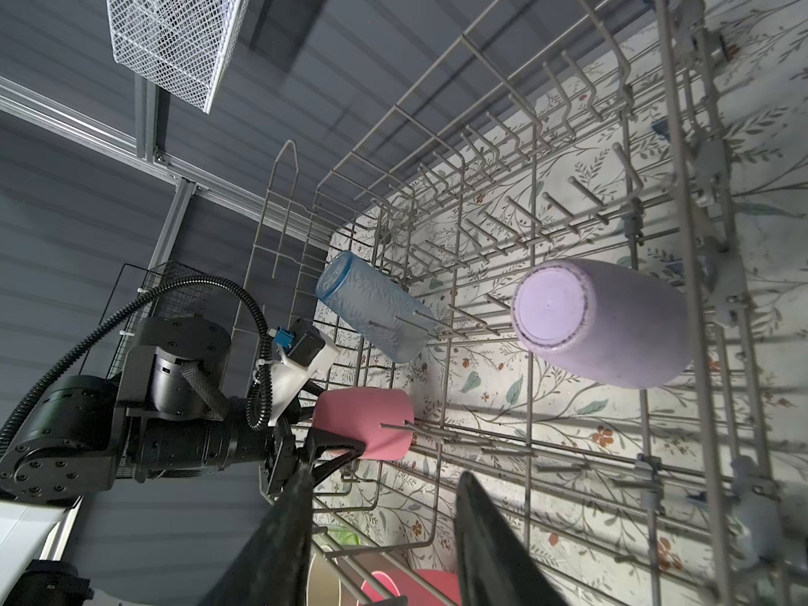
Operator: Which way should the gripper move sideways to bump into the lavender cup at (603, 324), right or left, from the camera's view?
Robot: Right.
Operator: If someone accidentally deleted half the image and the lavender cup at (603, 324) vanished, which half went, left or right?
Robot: Right.
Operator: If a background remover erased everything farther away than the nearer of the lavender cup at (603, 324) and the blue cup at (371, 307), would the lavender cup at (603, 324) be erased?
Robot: No.
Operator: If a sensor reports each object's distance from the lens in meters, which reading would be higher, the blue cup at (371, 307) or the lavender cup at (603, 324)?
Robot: The blue cup.
